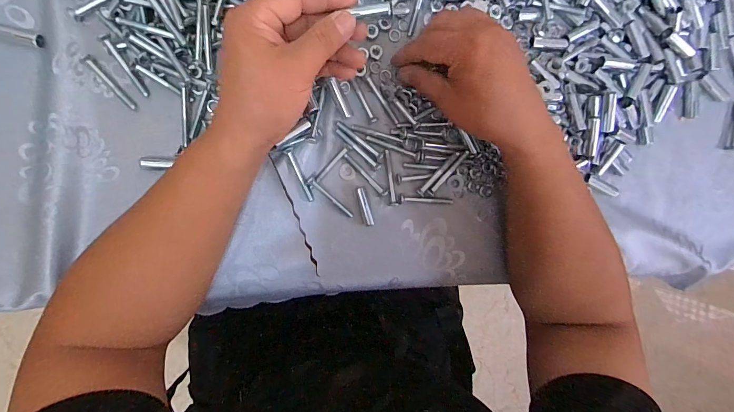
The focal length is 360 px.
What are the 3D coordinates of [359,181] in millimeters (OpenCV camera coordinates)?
(-8, -25, 355)

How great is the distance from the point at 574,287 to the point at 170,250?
35.3 centimetres

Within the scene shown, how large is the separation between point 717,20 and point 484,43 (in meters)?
0.32

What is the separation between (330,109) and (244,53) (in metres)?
0.12

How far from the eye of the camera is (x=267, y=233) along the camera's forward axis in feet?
1.13

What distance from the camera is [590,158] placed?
1.233 ft

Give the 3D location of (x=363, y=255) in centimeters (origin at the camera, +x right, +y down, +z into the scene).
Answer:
(-0.4, 5.1, 36.6)

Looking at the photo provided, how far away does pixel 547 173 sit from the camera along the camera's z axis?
0.30 m

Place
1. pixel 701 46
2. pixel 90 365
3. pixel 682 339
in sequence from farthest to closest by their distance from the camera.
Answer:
1. pixel 682 339
2. pixel 701 46
3. pixel 90 365

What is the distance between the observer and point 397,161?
0.36 meters

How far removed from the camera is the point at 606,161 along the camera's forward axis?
375 mm

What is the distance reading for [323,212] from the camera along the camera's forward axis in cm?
35.2

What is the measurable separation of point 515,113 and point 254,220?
24.8 centimetres

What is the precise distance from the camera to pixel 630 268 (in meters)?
0.41

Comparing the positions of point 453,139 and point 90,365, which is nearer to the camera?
point 90,365

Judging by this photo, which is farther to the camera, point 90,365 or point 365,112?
point 365,112

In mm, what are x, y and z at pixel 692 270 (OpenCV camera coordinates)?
(380, 76, 420)

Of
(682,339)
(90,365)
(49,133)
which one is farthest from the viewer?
(682,339)

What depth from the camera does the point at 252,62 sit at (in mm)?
240

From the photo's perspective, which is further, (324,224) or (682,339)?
(682,339)

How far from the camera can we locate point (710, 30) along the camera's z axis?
0.39 meters

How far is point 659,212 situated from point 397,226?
0.30m

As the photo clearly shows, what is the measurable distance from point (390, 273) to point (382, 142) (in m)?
0.14
